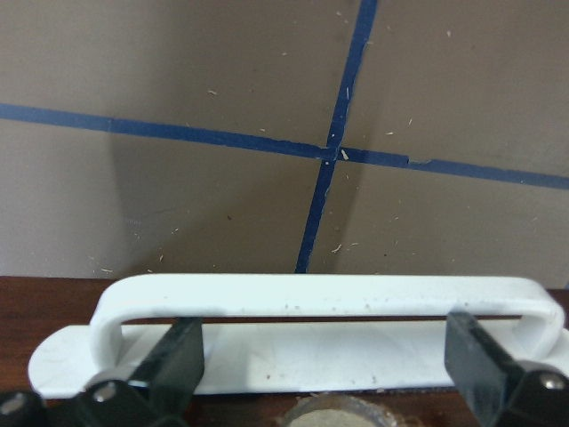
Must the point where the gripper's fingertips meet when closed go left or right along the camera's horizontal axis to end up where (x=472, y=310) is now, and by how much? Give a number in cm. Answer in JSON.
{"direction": "right", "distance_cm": 5.3}

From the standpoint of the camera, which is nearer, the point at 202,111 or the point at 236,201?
the point at 202,111

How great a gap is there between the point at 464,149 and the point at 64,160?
26.2cm

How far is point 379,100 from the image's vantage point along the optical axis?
0.844 feet

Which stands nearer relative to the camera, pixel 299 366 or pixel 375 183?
pixel 299 366

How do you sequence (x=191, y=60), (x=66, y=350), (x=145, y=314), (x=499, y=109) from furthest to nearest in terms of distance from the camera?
(x=499, y=109) → (x=191, y=60) → (x=66, y=350) → (x=145, y=314)

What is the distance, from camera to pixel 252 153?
27.1 centimetres

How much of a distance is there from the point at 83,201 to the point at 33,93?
75 millimetres

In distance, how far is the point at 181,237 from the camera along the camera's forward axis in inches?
11.96

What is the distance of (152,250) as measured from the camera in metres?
0.31

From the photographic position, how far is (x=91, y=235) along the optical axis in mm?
297

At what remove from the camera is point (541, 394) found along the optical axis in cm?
9.0

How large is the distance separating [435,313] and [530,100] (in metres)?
0.19

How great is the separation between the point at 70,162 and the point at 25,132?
3.0 centimetres

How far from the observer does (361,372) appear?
17.3cm

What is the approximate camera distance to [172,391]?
114 millimetres

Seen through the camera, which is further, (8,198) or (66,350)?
(8,198)

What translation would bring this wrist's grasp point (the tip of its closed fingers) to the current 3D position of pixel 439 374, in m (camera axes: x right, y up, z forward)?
(0.051, -0.030, 0.016)

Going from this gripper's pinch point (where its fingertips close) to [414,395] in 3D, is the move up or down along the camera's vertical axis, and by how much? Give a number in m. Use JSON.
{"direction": "down", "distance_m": 0.039}

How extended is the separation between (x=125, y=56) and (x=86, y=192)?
97mm

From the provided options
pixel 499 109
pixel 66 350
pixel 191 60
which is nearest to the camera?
pixel 66 350

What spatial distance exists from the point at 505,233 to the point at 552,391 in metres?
0.26

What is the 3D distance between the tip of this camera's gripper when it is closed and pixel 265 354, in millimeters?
34

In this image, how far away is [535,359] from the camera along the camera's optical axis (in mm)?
175

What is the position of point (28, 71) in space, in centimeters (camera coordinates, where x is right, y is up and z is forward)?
(-14.8, 8.0, 23.4)

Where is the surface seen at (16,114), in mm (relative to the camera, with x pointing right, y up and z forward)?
(-164, 59, 246)

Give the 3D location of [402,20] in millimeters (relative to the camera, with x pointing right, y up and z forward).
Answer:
(62, 108, 233)
